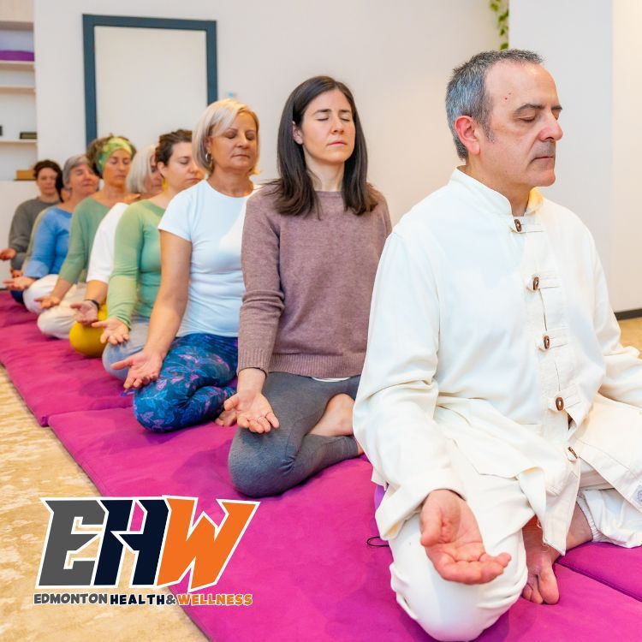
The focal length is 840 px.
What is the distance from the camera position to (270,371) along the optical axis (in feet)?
6.78

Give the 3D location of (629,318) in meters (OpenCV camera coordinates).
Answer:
(1.71, -0.02, 4.64)

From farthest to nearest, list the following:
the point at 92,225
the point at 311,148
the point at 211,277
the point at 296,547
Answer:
the point at 92,225, the point at 211,277, the point at 311,148, the point at 296,547

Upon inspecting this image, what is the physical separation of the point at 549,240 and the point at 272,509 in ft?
2.57

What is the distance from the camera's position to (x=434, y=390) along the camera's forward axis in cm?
137

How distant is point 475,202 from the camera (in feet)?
4.77

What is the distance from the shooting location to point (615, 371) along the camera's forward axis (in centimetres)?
157

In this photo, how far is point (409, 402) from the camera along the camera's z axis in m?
1.31

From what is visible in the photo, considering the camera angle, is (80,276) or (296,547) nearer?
(296,547)

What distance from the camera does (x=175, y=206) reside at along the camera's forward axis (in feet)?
8.04

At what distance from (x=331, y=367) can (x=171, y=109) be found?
183 inches

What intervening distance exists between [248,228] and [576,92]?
111 inches

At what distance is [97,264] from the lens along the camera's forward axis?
11.0 feet

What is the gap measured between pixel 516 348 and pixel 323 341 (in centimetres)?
73

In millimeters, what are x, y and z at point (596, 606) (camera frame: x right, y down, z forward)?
(422, 438, 1289)

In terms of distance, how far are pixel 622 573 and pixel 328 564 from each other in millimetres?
495

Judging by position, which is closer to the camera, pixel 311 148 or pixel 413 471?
pixel 413 471

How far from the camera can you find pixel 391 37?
668 centimetres

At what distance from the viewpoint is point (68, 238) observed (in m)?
4.36

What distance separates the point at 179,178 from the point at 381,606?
2.04 m

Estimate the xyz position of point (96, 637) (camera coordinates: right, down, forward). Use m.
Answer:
(-0.35, 0.49, 1.31)

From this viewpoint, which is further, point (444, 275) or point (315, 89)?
point (315, 89)

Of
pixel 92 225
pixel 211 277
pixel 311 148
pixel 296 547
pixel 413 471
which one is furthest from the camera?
pixel 92 225
